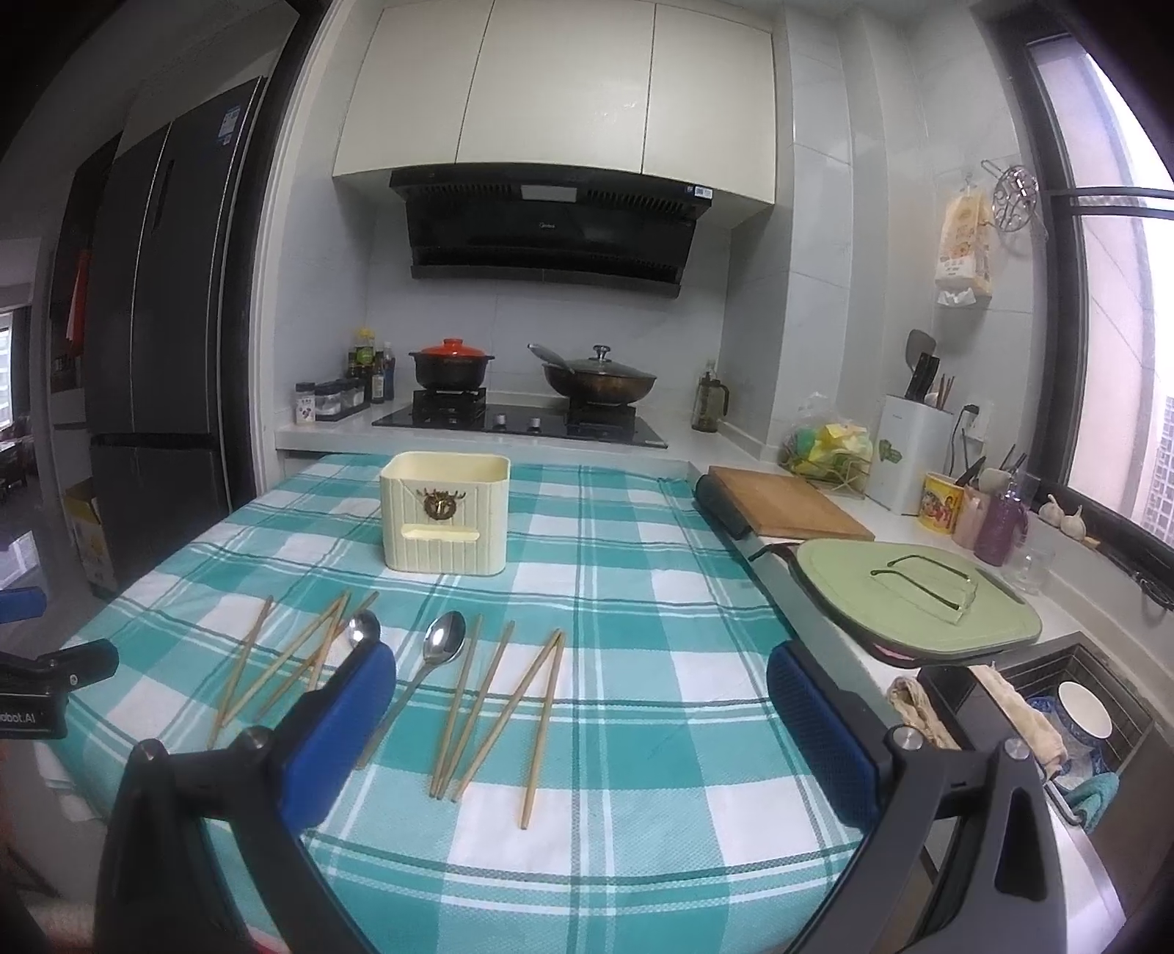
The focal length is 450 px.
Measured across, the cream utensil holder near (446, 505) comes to 15.7 cm.
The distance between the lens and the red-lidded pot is 115.1 cm.
